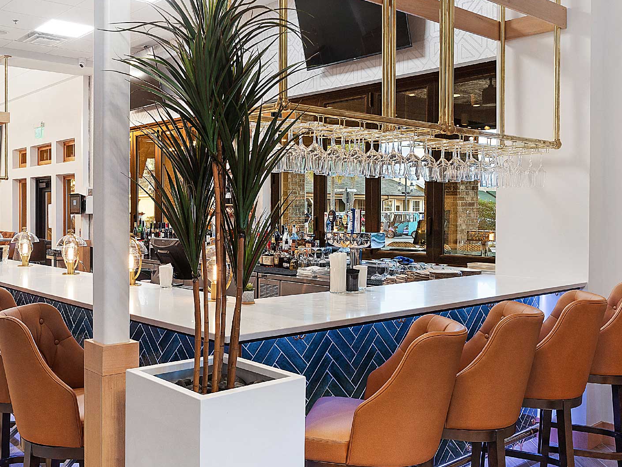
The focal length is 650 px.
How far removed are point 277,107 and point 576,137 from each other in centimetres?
258

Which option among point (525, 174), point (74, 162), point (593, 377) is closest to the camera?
point (593, 377)

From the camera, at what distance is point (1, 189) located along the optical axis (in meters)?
14.1

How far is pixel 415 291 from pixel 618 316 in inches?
40.9

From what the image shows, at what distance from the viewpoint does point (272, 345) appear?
2854mm

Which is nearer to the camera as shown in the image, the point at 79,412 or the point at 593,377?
the point at 79,412

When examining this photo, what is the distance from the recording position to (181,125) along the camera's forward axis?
86.9 inches

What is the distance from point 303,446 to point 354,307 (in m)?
1.25

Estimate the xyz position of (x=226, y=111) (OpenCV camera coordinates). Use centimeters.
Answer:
(-27, -39, 204)

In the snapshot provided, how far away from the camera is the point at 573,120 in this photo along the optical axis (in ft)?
15.3

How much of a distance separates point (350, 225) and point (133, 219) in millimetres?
5140

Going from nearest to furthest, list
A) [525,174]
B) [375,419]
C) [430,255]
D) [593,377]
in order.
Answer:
[375,419] < [593,377] < [525,174] < [430,255]

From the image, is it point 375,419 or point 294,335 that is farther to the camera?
point 294,335

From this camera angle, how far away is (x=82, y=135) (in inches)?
432

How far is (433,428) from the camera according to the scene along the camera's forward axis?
2.31 metres

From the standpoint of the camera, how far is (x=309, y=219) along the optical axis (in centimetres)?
763

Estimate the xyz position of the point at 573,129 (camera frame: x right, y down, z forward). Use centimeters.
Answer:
(177, -71, 467)

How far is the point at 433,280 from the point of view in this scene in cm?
468

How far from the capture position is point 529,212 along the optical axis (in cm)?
494

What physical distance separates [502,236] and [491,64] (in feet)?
5.33

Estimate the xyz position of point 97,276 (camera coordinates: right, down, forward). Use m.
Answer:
(-0.77, 0.15, 2.27)

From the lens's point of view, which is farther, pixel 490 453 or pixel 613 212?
pixel 613 212

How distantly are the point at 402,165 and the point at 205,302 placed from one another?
219cm
